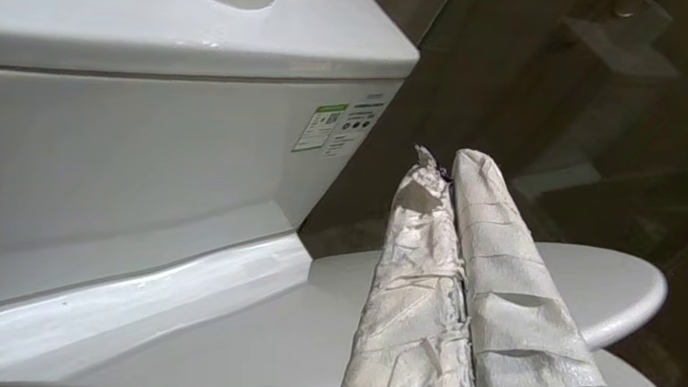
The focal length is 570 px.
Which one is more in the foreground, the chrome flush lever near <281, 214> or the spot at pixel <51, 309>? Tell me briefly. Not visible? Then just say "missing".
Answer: missing
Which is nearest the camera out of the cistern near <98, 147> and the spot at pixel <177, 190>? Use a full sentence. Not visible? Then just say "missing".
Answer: Of the cistern near <98, 147> and the spot at pixel <177, 190>, the one in front from the camera's view is the cistern near <98, 147>.
